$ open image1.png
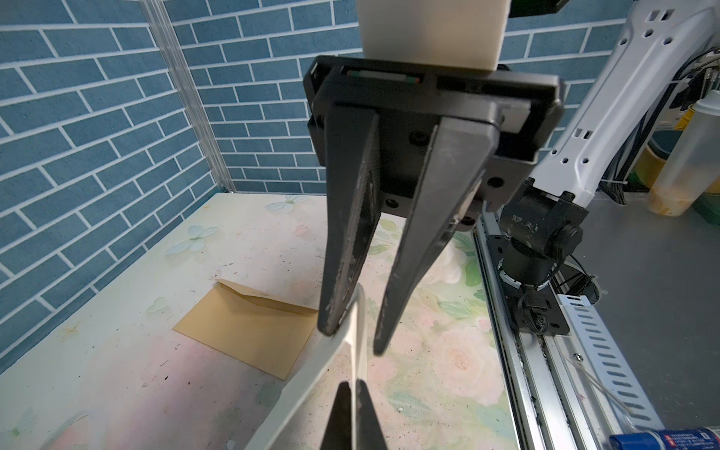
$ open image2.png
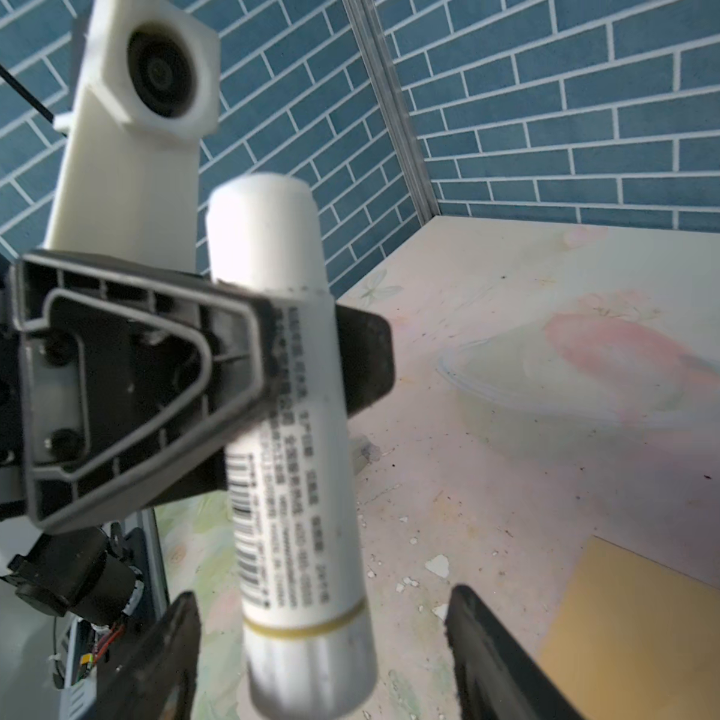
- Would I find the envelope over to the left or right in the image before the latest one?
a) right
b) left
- b
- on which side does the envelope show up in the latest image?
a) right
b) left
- a
